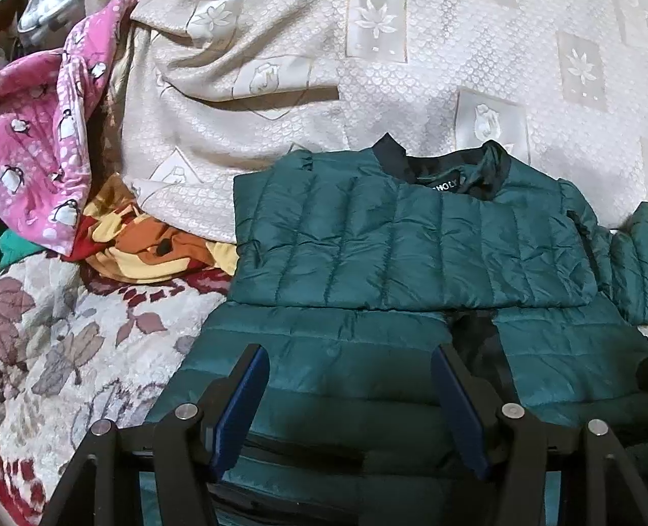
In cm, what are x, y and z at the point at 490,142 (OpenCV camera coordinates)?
(21.4, -15.9, 34.3)

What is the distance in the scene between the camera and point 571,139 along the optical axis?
0.317 meters

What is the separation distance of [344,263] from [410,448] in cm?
17.8

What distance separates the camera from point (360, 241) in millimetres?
306

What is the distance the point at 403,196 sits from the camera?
323 millimetres

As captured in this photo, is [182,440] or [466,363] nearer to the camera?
[182,440]

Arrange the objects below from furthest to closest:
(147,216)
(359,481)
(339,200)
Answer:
(147,216) > (339,200) > (359,481)

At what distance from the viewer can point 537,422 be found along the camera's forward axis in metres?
0.061

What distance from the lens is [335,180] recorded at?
0.343 metres

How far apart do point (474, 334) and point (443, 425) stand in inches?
3.43

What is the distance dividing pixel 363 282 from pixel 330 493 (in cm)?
17.7

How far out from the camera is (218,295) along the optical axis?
1.072 feet

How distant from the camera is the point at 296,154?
37.0 centimetres

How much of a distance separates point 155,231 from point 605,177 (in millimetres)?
643

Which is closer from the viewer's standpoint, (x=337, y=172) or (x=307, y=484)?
(x=307, y=484)

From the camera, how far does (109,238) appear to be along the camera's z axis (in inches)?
14.60

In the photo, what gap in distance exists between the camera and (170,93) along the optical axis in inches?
15.79

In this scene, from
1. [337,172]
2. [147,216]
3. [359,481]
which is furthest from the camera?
[147,216]

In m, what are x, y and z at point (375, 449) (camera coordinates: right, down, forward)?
(0.028, 0.110, 0.159)

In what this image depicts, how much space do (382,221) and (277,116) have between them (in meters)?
0.250

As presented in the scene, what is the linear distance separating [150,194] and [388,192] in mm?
339

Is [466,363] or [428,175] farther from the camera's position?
[428,175]

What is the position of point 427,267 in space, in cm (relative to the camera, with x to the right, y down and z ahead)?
(9.5, 0.4, 27.5)
